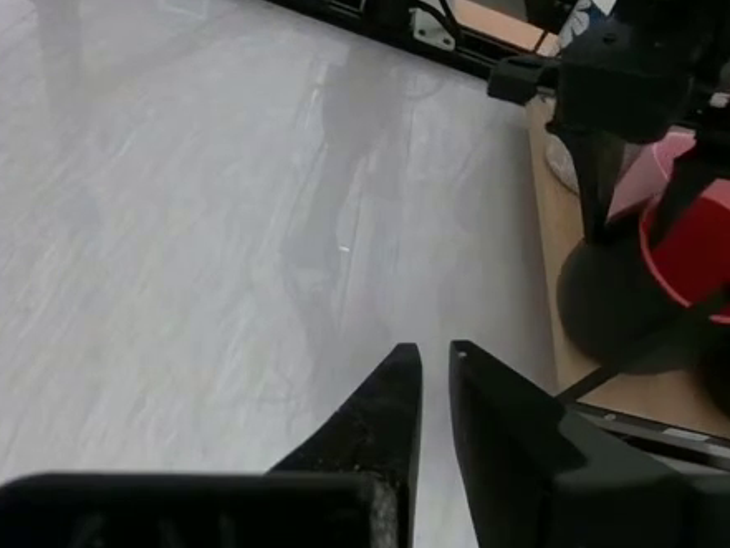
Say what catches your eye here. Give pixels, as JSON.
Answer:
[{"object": "wooden rack board", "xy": [555, 308]}]

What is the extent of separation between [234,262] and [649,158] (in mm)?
297

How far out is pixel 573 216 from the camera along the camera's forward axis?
17.76 inches

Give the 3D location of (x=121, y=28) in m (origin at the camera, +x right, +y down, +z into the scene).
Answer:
(-0.216, -0.218, 0.476)

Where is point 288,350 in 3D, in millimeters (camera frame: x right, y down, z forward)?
(-50, 50, 352)

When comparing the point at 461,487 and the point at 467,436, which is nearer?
the point at 467,436

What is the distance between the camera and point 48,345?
30.8 centimetres

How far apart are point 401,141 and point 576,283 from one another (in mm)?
243

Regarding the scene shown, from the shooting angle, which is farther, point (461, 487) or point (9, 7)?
point (9, 7)

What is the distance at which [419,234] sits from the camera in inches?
17.56

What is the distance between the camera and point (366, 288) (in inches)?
15.71

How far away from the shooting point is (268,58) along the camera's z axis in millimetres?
516

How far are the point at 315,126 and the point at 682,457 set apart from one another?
0.402 metres

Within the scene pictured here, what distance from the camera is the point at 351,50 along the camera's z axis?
1.855ft

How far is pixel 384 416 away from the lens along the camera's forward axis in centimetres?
7.2

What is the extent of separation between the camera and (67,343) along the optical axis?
312 mm

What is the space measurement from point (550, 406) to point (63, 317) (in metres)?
0.319
